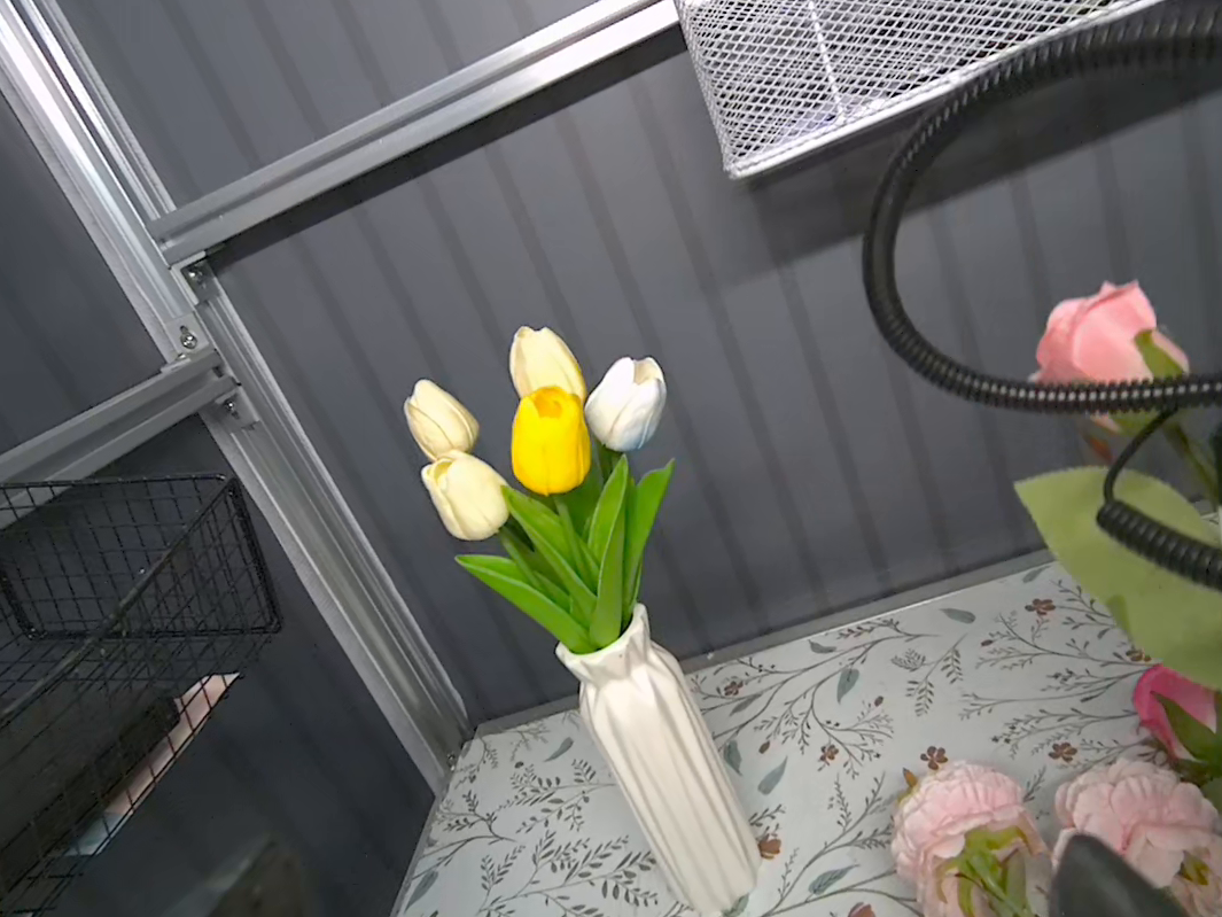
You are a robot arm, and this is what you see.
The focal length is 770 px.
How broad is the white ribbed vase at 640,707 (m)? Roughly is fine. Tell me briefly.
About 0.06 m across.
